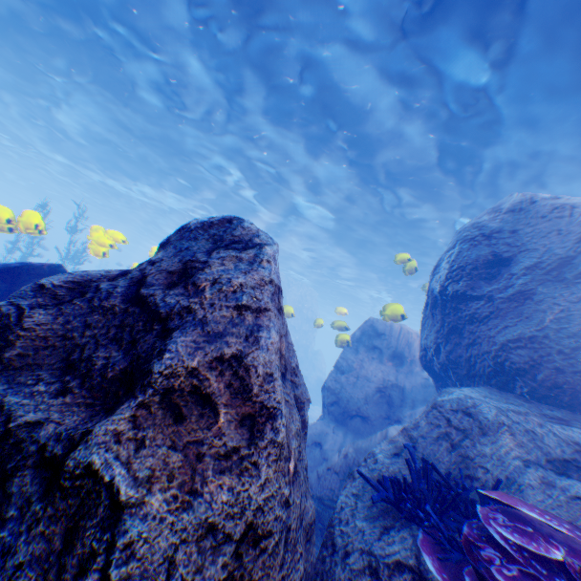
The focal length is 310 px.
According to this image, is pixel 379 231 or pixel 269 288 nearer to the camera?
pixel 269 288

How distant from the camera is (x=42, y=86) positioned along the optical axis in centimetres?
1642

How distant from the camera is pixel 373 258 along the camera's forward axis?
73.6ft

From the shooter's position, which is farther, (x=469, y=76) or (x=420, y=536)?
(x=469, y=76)

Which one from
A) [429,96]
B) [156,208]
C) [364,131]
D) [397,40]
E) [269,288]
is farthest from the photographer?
[156,208]

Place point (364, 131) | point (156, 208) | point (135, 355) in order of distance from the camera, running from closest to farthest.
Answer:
point (135, 355), point (364, 131), point (156, 208)

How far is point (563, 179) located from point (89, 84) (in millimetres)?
20240

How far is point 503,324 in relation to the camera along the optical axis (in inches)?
176

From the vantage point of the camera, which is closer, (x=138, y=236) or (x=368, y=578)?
(x=368, y=578)

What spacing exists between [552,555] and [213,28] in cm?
1304

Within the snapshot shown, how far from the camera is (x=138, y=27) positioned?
34.6 ft

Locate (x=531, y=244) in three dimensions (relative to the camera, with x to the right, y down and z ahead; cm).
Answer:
(372, -71, 468)

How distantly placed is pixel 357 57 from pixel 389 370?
30.2ft

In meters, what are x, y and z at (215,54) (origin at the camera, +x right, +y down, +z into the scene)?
(-2.56, -8.05, 10.47)

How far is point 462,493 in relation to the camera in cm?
269

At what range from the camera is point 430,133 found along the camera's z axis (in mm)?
10298

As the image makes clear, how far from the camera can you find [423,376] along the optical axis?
8.99 metres

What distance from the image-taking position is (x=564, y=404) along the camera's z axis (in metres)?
3.83

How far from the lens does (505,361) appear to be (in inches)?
168

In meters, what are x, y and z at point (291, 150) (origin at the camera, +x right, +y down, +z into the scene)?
(0.07, -6.36, 13.89)

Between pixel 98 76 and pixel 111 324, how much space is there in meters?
17.3

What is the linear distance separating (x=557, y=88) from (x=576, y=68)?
1.81 feet

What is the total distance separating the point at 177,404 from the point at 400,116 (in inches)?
450
